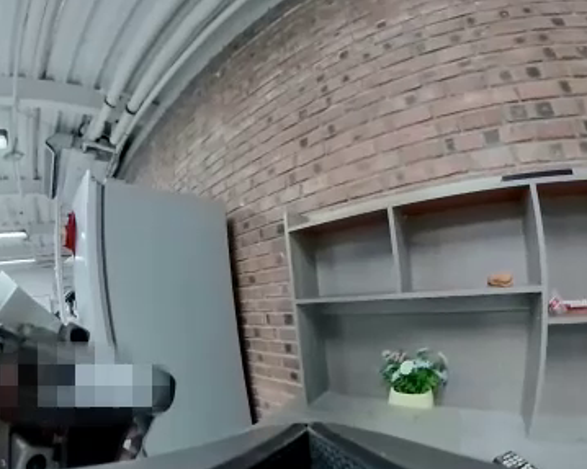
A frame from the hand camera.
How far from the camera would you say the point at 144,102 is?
161.7 cm
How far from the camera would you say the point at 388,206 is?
56.7 cm
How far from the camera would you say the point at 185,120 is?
157.7 cm
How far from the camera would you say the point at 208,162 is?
133.9 cm
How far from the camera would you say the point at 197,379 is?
78.4 cm
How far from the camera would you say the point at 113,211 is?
72.5 cm
